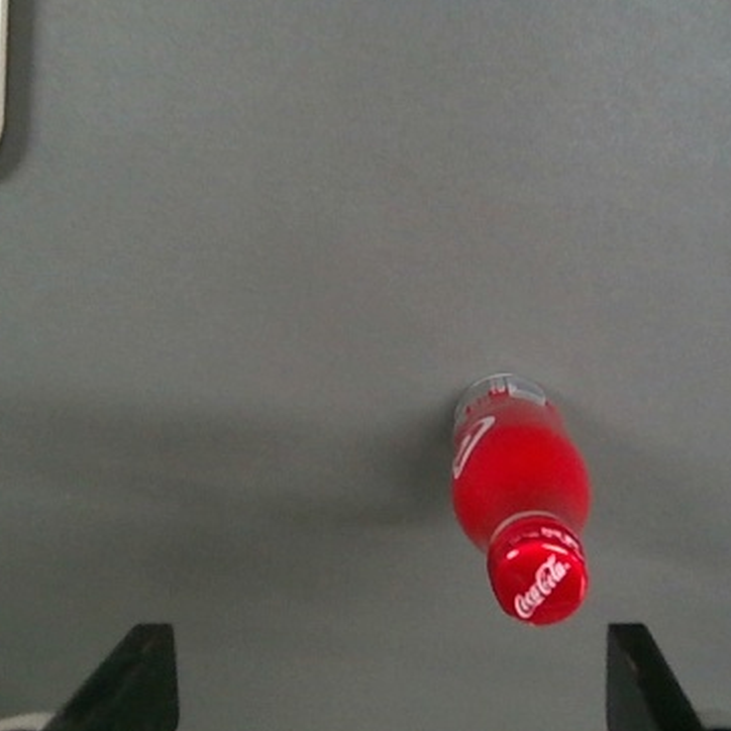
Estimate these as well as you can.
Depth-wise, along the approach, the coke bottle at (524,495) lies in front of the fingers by 9.8 cm.
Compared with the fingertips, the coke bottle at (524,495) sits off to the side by 3.9 cm to the right.
